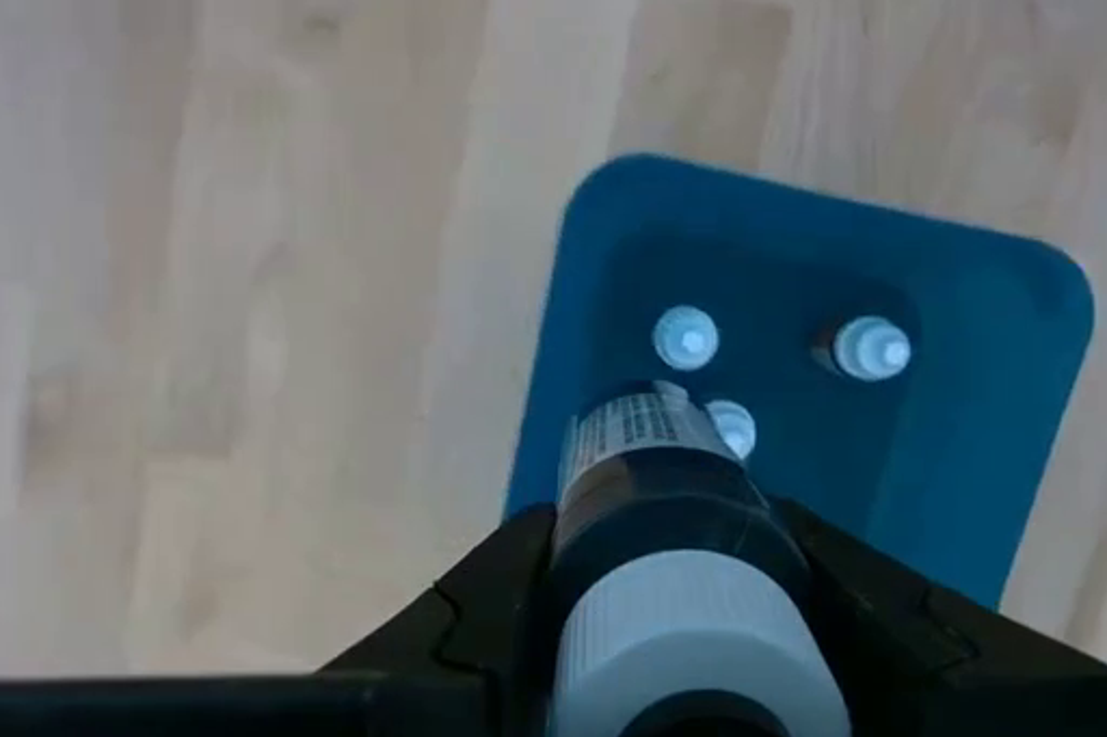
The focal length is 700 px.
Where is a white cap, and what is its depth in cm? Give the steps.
Position in the image: (688, 333)
Edge pixels: (658, 324), (714, 352)
Span in pixels = √((714 − 658)² + (352 − 324)²) = 63 px
True span ≈ 2.0 cm
Depth = focal length × true span ÷ span in pixels = 700 × 2.0 ÷ 63 = 22.2 cm
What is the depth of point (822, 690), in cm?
6.4
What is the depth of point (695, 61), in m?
0.227
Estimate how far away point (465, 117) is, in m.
0.233
